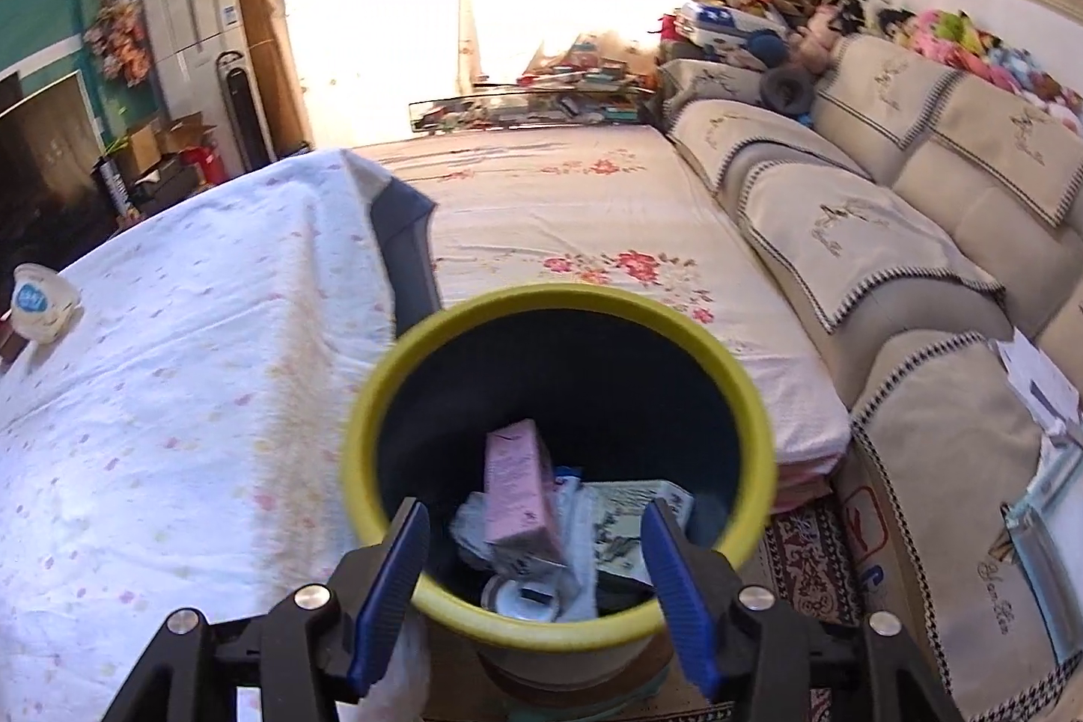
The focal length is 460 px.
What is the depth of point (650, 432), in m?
0.32
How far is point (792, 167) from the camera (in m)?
0.98
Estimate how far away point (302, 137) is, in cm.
220.7
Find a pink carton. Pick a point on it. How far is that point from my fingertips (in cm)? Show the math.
Where the fingertips would meet: pixel (536, 522), depth ≈ 12.9 cm
Pink carton: pixel (519, 477), depth ≈ 31.7 cm
Forward = object depth - fingertip depth = 31.7 - 12.9 = 18.8 cm
Right of the fingertips ≈ -1.1 cm
Down from the fingertips ≈ 2.1 cm
Distance = sqrt(forward^2 + right^2 + down^2) = sqrt(18.8^2 + (-1.1)^2 + 2.1^2) = 18.9 cm
